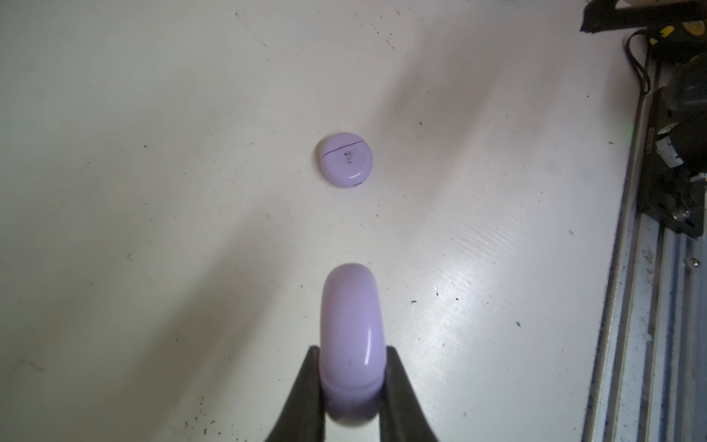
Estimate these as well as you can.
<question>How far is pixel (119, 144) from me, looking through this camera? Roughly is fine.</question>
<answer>22 centimeters.</answer>
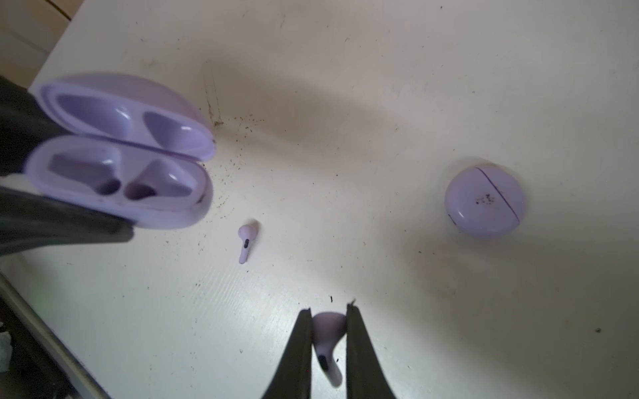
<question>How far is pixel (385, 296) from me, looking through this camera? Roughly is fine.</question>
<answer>18 centimeters.</answer>
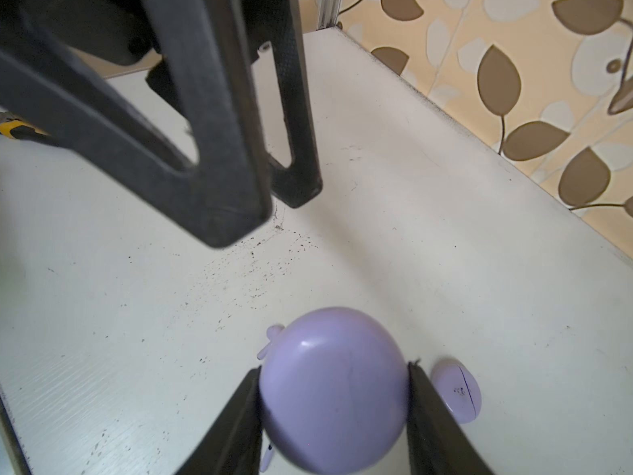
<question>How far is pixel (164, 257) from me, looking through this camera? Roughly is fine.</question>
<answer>30 centimeters.</answer>
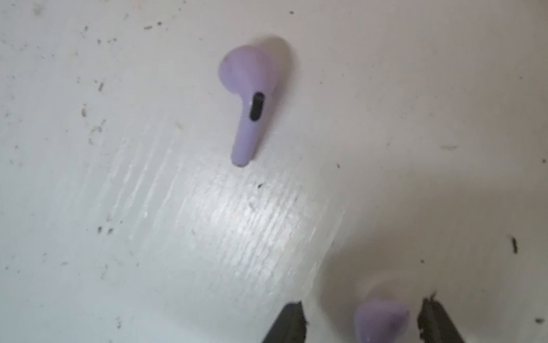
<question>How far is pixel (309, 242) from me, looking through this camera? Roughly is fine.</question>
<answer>11 centimeters.</answer>
